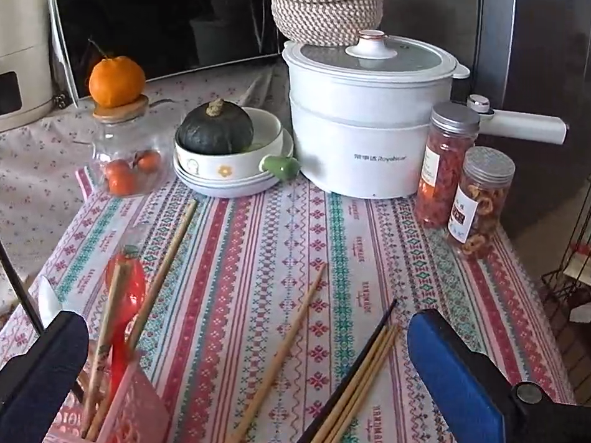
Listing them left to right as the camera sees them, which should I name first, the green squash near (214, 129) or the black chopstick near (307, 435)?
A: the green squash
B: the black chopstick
A: the green squash
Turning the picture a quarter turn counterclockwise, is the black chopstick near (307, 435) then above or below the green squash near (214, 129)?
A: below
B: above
B: above
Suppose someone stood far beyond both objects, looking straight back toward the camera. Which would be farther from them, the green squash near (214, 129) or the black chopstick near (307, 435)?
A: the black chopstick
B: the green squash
A: the black chopstick
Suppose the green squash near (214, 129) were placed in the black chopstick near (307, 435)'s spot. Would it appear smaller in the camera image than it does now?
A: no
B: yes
A: no
